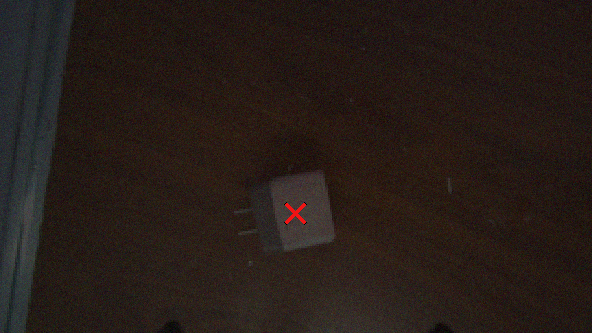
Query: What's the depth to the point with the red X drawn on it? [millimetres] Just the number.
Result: 147
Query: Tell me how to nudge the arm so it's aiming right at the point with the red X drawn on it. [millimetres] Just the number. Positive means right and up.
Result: -4, 6
